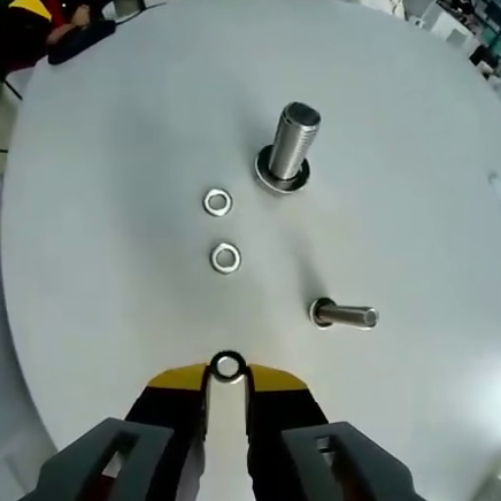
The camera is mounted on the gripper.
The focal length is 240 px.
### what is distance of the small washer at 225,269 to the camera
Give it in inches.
5.9 in.

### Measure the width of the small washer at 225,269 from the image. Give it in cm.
1.9 cm.

